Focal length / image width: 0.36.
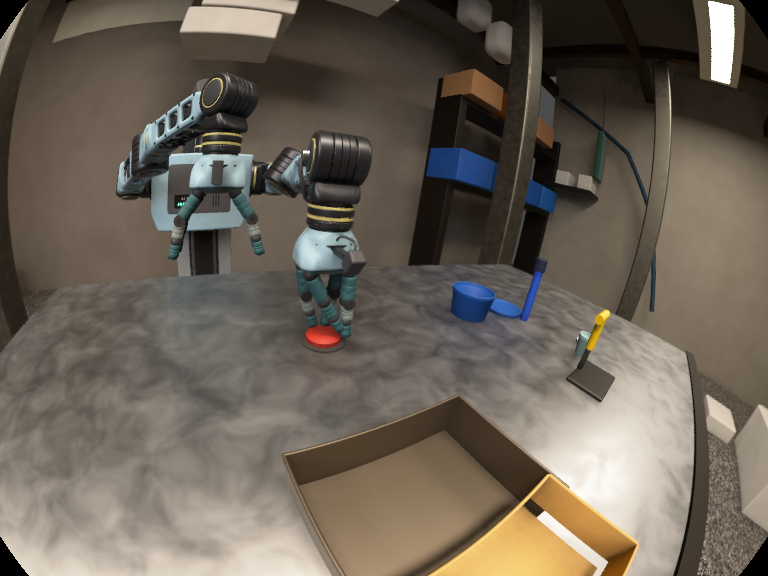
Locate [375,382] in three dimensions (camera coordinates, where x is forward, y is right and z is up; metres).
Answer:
(0.328, -0.011, -0.117)

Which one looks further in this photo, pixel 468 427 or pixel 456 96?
pixel 456 96

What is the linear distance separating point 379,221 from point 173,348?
319.2 cm

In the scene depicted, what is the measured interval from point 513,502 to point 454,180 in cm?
261.8

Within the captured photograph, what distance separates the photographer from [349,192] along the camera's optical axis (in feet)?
1.011

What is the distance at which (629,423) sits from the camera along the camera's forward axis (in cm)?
26.0

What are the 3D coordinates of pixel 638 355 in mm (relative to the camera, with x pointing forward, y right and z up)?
(466, 636, -169)

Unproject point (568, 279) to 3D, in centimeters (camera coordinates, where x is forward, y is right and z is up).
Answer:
(366.6, 290.1, 13.4)

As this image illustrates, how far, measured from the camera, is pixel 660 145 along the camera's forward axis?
4.761 feet

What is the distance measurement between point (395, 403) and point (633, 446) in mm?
344

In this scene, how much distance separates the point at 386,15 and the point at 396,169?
211.7cm

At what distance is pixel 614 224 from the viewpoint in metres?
2.917

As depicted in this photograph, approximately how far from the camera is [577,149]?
10.486 feet

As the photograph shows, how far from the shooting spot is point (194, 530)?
0.111 m

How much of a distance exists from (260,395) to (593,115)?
506.7 centimetres

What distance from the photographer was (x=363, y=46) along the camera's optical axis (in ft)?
7.515

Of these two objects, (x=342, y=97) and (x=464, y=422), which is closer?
(x=464, y=422)

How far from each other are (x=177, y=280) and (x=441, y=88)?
3002 mm

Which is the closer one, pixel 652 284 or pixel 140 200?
pixel 140 200

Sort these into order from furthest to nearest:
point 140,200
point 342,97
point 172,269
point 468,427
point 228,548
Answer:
point 342,97, point 172,269, point 140,200, point 468,427, point 228,548

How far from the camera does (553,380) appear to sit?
1.201ft

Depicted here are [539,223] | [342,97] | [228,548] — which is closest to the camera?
[228,548]

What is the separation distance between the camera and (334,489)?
180 mm
